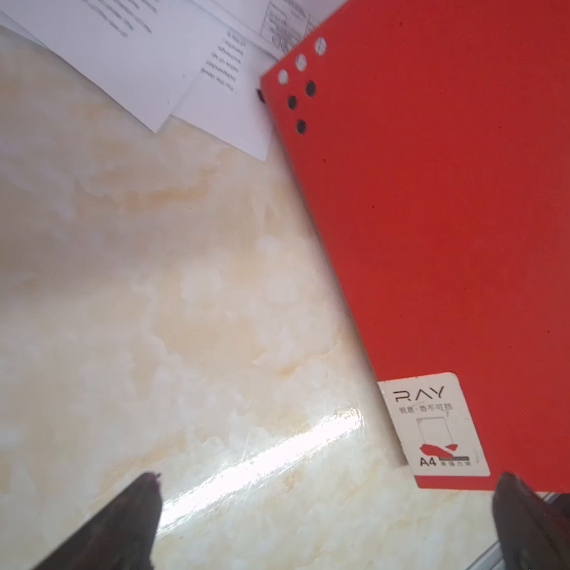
the sheet @ (133,37) L/R of the gripper = left
up-down alignment to the sheet @ (133,37), tool frame = up: 12.5 centimeters
the sheet @ (133,37) offset from fingertips along pointing direction = 19.0 centimeters
